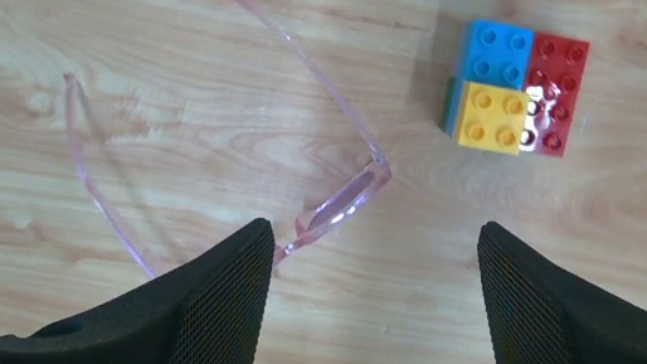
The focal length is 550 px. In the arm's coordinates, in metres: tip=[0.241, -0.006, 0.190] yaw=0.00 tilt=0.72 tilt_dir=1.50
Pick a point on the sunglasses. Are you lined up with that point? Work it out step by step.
Sunglasses: pixel (341, 208)
Where the gripper would land if lowered straight down: (356, 143)
Error right in the image: about -0.009 m
Error up in the image: about -0.041 m
Image right, in the arm's axes = (cos(yaw), sin(yaw)) = (cos(0.00), sin(0.00)) = (1.000, 0.000)
Image up, in the arm's axes = (-sin(yaw), cos(yaw)) = (0.000, 1.000)
Move = error right * image right + error up * image up = -0.009 * (1.000, 0.000) + (-0.041) * (0.000, 1.000) = (-0.009, -0.041) m
Target = tip + move = (0.241, -0.006) + (-0.009, -0.041) = (0.232, -0.047) m
Length of the move = sqrt((-0.009)^2 + (-0.041)^2) = 0.042 m
Lined up (within 0.02 m)? 0.042 >= 0.02, so no
